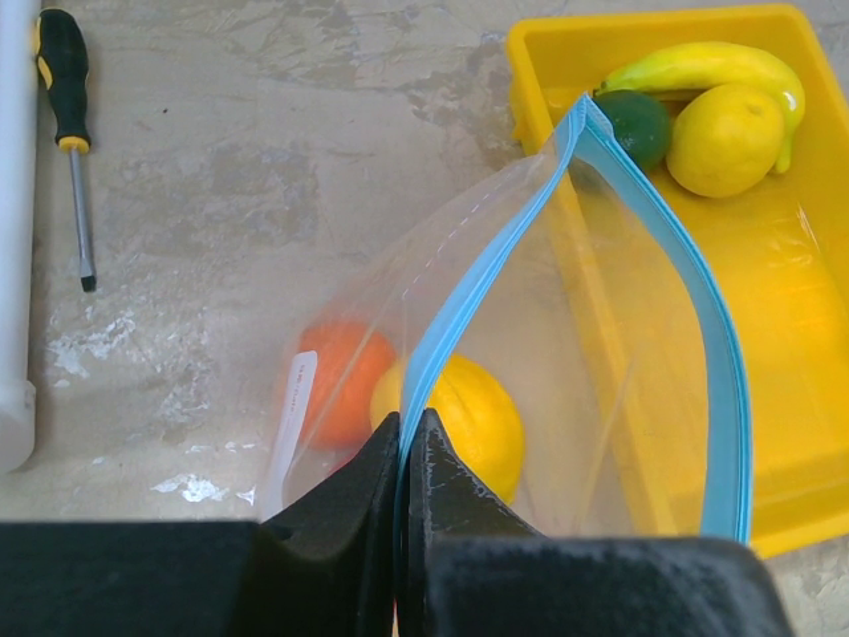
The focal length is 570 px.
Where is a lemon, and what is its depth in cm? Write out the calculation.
Location: (722, 140)
Edges: (712, 196), (740, 84)
Apparent span = sqrt((740 - 712)^2 + (196 - 84)^2) = 115 px
Real span ≈ 7.8 cm
Distance = focal length * real span / apparent span = 570 * 7.8 / 115 = 38.7 cm
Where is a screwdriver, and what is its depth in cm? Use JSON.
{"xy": [72, 120], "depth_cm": 37.3}
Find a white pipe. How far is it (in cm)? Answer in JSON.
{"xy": [5, 199], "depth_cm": 34.2}
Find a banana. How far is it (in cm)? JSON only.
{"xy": [702, 64], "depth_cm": 40.6}
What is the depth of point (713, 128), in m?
0.394
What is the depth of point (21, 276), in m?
0.338
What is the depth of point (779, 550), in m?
0.315
